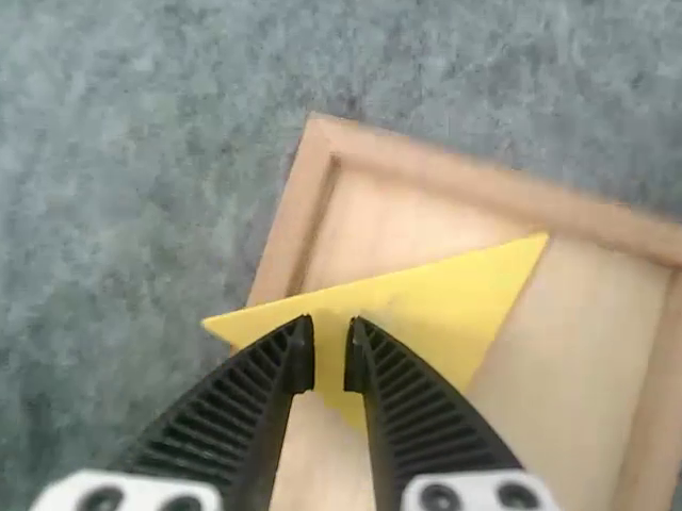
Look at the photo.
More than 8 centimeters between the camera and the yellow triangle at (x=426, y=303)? yes
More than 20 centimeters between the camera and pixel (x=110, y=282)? no
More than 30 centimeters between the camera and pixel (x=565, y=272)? no
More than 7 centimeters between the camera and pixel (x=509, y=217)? yes
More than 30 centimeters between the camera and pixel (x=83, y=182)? no
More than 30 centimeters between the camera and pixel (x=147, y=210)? no
